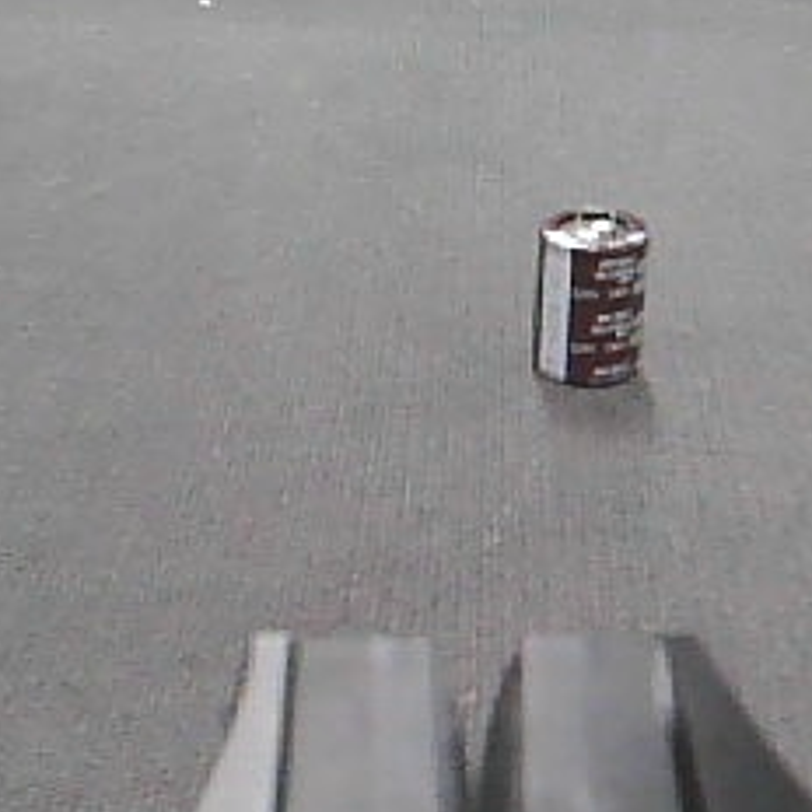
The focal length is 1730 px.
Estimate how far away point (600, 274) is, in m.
0.470
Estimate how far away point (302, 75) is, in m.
0.730
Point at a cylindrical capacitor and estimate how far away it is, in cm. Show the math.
Pixel: (589, 299)
Endpoints: (584, 387), (595, 213)
Size in the image = √((595 - 584)² + (387 - 213)²) = 174 px
Physical size ≈ 4.9 cm
Depth = focal length · physical size / size in the image = 1730 · 4.9 / 174 = 48.7 cm
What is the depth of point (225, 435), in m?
0.447
